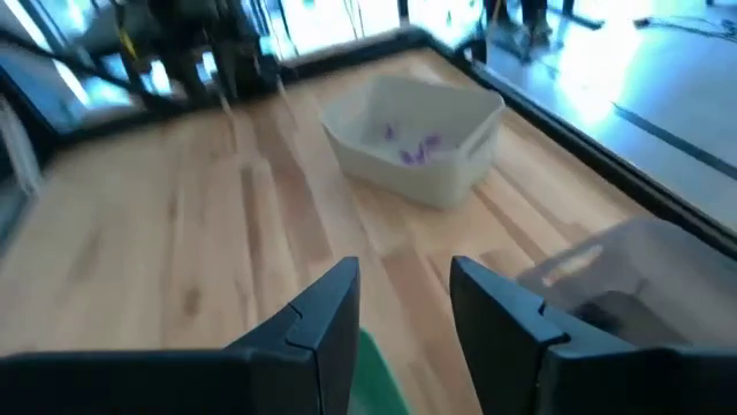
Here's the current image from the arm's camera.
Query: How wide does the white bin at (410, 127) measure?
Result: About 8.4 inches, judging by the image.
